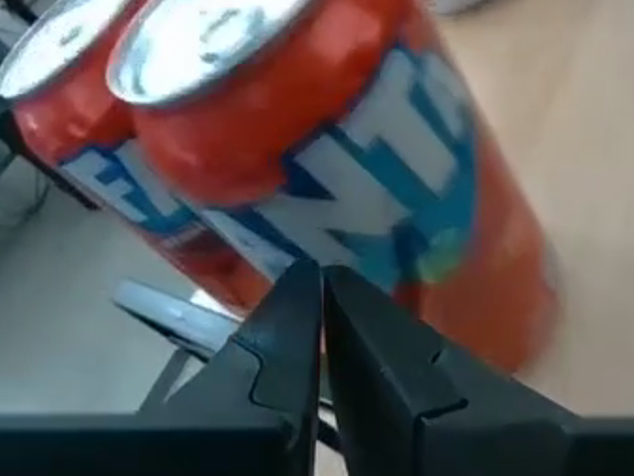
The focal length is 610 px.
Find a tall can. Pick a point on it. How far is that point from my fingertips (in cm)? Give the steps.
Where the fingertips would meet: at (321, 289), depth ≈ 11.0 cm
Tall can: at (317, 136), depth ≈ 10.8 cm
Forward = object depth - fingertip depth = 10.8 - 11.0 = -0.2 cm
Right of the fingertips ≈ -0.1 cm
Down from the fingertips ≈ -2.7 cm
Total distance = √(forward² + right² + down²) = √((-0.2)² + (-0.1)² + (-2.7)²) = 2.7 cm
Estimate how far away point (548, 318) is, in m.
0.164
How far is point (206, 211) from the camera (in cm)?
12.5
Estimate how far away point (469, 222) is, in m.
0.129
